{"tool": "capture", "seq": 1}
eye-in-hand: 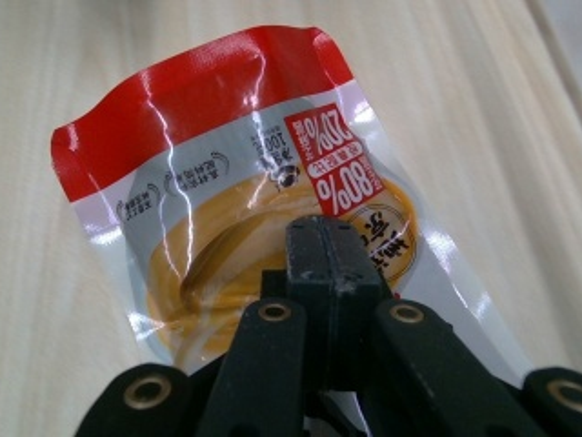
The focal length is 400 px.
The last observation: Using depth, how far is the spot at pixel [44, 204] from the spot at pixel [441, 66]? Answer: about 136 millimeters
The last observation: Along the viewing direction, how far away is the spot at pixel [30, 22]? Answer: about 139 millimeters
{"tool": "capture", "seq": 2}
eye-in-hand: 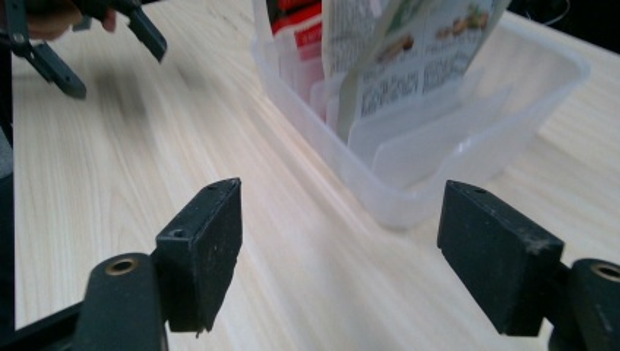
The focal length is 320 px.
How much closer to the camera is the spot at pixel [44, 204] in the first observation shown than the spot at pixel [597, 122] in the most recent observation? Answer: 173 millimeters
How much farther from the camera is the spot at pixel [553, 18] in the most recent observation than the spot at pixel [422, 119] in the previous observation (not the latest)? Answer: 1213 millimeters
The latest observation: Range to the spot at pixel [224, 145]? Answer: about 283 millimeters
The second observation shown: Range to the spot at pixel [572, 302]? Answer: about 60 millimeters
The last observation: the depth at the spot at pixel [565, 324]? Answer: about 62 millimeters
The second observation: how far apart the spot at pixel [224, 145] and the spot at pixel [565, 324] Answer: about 260 millimeters
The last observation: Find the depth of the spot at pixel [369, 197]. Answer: about 216 millimeters
